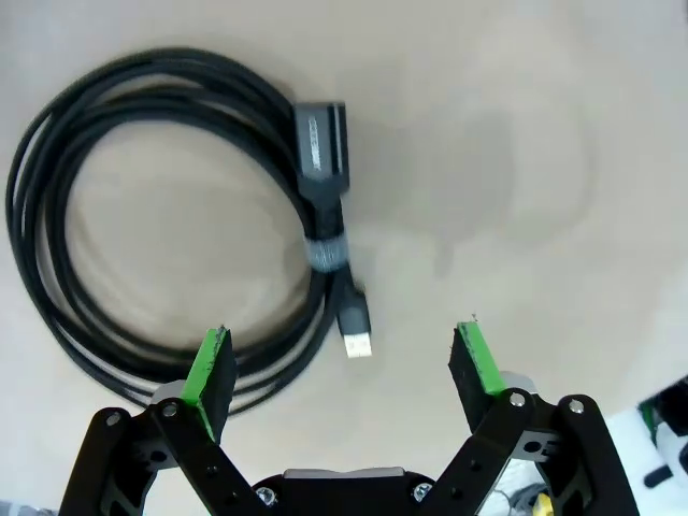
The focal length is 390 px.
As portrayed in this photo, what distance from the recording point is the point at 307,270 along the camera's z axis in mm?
165

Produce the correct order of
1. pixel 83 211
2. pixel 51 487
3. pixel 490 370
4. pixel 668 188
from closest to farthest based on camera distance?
pixel 490 370 → pixel 83 211 → pixel 668 188 → pixel 51 487

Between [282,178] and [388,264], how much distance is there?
6.1 cm

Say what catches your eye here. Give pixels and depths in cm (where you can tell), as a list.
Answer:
- grey tie (328, 254)
- larger connector (318, 140): 11.8 cm
- small plug (355, 341): 18.1 cm

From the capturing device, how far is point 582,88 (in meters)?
0.14

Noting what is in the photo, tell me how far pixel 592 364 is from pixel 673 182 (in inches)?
5.36

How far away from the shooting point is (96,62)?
112 mm

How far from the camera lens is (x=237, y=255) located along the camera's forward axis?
0.16 metres

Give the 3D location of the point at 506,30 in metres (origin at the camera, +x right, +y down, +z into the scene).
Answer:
(0.066, -0.094, 0.127)

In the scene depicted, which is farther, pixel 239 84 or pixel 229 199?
pixel 229 199

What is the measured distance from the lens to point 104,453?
77 millimetres

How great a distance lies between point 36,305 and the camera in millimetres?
140

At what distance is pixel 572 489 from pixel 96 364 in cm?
20.8

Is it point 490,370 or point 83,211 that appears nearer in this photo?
point 490,370

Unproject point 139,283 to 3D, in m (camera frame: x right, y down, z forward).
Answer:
(-0.090, 0.008, 0.156)

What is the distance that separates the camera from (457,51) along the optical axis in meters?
0.13

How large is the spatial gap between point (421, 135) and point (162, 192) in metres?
0.10

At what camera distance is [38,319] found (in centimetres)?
15.7
